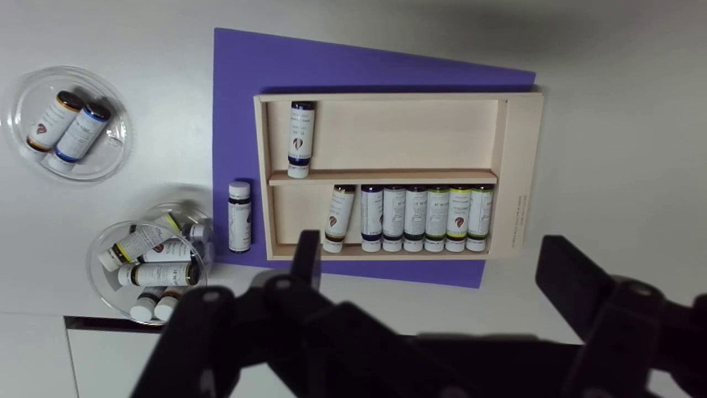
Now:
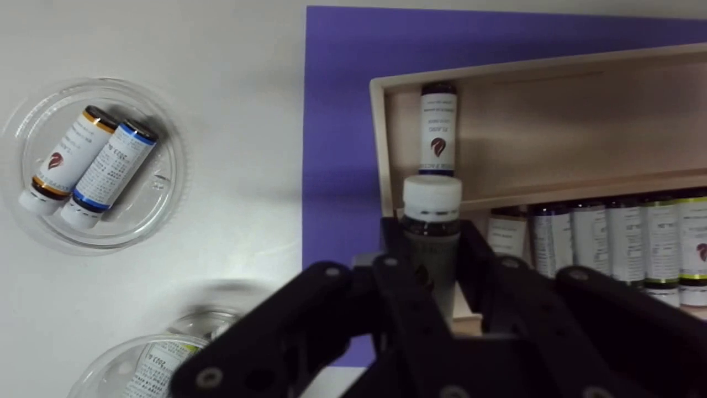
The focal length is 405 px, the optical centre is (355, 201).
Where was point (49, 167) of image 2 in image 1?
[37, 132]
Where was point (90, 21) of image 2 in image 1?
[54, 22]
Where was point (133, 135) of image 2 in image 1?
[92, 116]
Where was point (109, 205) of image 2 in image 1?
[80, 158]
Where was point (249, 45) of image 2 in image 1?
[173, 52]
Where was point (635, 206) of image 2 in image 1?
[422, 191]
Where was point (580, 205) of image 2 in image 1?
[389, 188]
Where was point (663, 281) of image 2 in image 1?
[433, 236]
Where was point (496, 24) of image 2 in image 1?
[352, 55]
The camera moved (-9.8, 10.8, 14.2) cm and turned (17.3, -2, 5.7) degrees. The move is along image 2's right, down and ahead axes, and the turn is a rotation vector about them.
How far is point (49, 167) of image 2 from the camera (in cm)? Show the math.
In image 1: (37, 132)
Lens distortion: small
With the camera's turn undone = (37, 132) rotated by (-17.3, 2, -5.7) degrees = (58, 286)
Parallax in y = 286 - 167 = 119 px
Pixels from centre = 286 - 201 = 85 px
Depth = (focal length × move down - pixels from centre × move ahead) / parallax = (405 × 10.8 - 85 × 14.2) / 119 = (4374 - 1207) / 119 = 3167 / 119 = 26.6 cm
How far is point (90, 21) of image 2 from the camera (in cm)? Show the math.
In image 1: (54, 22)
Lens distortion: small
With the camera's turn undone = (54, 22) rotated by (-17.3, 2, -5.7) degrees = (86, 183)
Parallax in y = 183 - 21 = 162 px
Pixels from centre = 183 - 201 = -18 px
Depth = (focal length × move down - pixels from centre × move ahead) / parallax = (405 × 10.8 - (-18) × 14.2) / 162 = (4374 - (-255.6)) / 162 = 4629.6 / 162 = 28.6 cm
